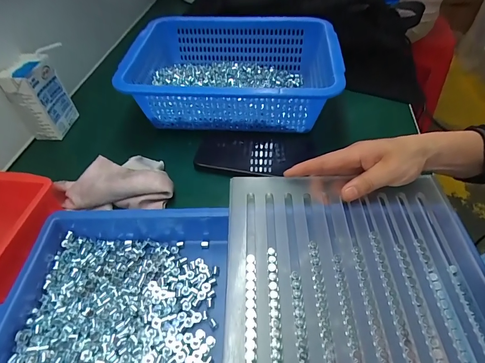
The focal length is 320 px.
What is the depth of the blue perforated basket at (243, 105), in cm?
50.7
